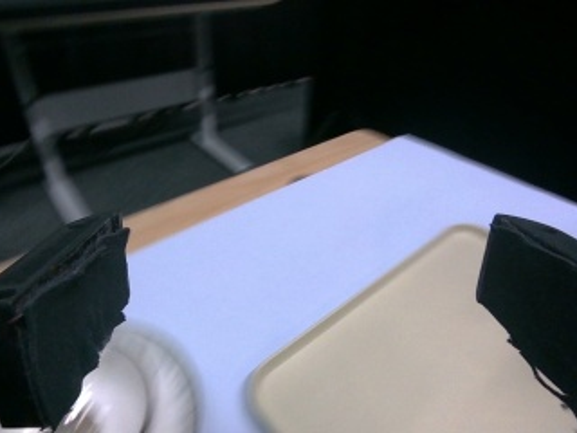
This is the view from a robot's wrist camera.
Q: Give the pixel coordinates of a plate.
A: column 155, row 397
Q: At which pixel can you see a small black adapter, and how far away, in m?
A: not in frame
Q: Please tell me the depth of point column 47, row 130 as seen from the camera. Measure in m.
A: 1.51
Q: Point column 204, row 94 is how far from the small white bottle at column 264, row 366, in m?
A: no small white bottle visible
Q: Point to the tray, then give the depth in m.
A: column 426, row 359, 0.37 m
